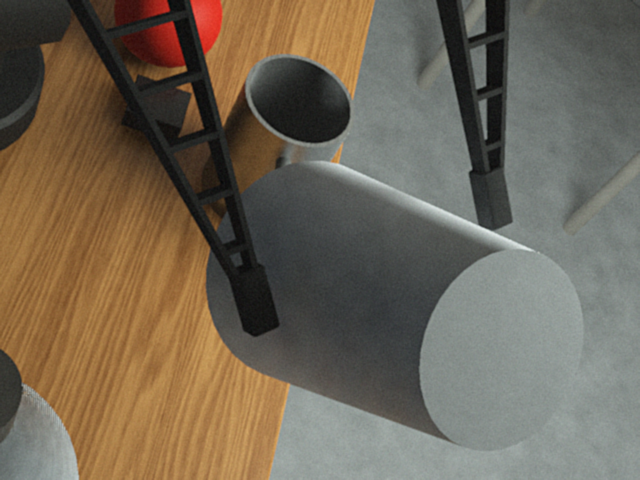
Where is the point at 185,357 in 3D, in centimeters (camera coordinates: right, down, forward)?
(-8.6, 7.5, 66.8)

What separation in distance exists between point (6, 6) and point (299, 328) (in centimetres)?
36.2

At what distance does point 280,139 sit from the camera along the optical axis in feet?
2.14

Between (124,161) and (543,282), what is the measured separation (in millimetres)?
481

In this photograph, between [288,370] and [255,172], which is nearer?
[288,370]

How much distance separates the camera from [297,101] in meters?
0.73

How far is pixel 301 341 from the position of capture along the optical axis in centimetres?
32.6

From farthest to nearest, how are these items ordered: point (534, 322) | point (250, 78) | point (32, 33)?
point (250, 78) > point (32, 33) > point (534, 322)

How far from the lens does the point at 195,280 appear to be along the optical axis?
2.298ft

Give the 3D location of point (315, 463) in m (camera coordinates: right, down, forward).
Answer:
(-0.006, 0.316, 1.485)

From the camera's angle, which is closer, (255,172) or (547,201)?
(255,172)

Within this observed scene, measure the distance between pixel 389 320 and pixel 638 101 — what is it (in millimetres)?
2016

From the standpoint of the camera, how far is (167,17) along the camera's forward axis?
28.2 centimetres

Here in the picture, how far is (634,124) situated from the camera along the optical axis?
6.996 ft

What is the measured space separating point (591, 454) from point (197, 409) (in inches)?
45.59

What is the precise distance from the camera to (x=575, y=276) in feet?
6.08

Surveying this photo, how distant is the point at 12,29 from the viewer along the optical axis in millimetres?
614
